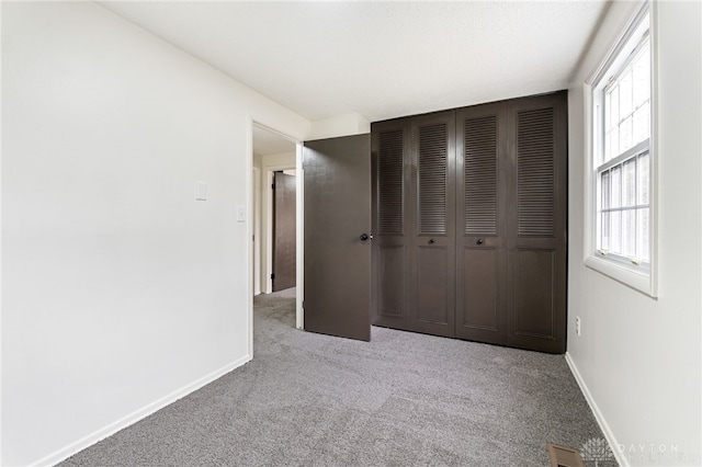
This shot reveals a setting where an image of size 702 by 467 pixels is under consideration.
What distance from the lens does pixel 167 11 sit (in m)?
1.64

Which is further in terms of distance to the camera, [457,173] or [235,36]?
[457,173]

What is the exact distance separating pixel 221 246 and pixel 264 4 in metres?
1.53

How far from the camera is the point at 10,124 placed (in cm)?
130

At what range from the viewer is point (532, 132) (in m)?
2.69

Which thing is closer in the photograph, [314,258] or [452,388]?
[452,388]

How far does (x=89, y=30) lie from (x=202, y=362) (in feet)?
6.59

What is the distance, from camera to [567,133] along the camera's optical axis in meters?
2.55

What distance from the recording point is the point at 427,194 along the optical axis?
3.11 m

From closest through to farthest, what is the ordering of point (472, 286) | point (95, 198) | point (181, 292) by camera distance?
point (95, 198) < point (181, 292) < point (472, 286)

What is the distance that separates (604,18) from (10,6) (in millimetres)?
2793

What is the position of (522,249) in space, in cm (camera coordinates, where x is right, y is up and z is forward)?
(151, -14, 274)

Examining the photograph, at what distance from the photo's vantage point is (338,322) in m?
3.10

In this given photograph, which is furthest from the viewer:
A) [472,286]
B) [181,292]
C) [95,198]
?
[472,286]

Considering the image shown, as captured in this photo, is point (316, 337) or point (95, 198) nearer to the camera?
point (95, 198)

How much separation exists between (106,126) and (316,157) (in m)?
1.82

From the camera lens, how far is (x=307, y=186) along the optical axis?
10.6 feet

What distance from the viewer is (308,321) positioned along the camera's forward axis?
3238 mm

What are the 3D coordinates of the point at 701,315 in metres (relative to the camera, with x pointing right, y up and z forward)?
(0.98, -0.23, 0.88)

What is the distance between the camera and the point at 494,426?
1.66 metres

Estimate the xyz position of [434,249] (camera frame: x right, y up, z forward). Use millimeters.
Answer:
(831, -158, 3092)

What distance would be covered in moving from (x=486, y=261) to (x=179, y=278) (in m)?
2.51

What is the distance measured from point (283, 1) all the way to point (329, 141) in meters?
1.55
